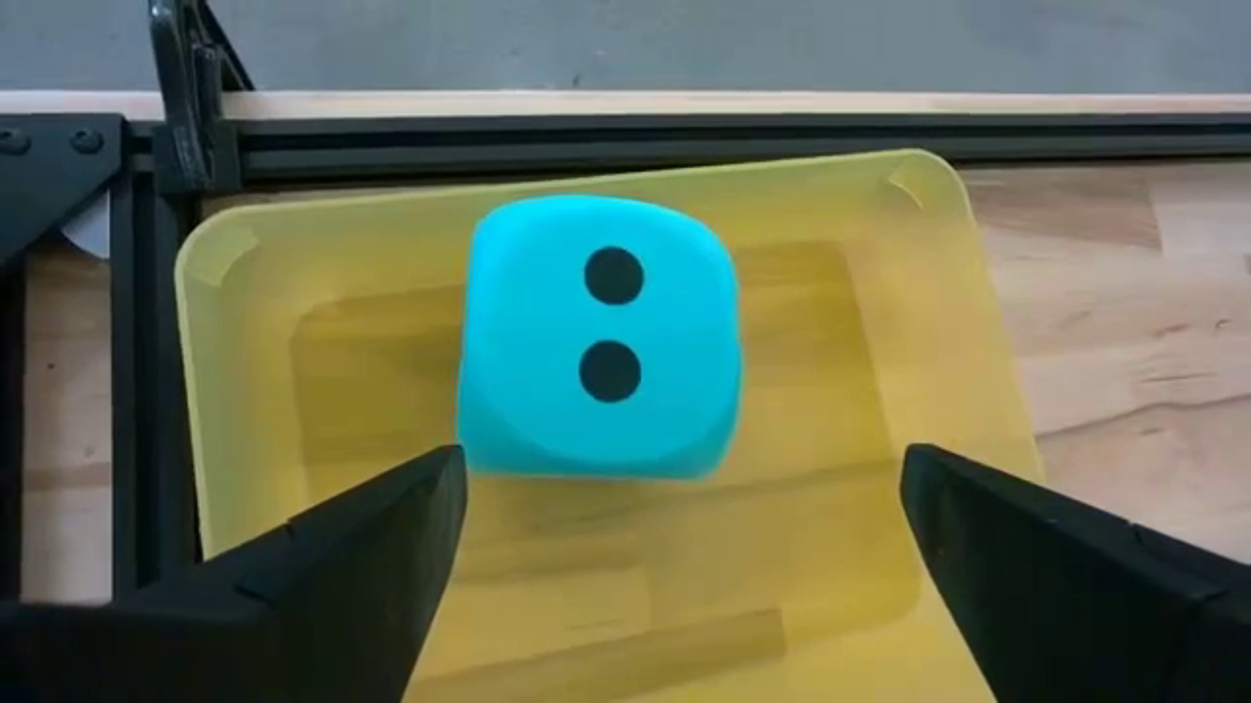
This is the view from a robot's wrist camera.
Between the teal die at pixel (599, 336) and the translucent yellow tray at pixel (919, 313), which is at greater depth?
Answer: translucent yellow tray
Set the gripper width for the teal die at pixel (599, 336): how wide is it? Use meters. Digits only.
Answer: 0.075
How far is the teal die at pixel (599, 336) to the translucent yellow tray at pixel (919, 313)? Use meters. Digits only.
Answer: 0.161
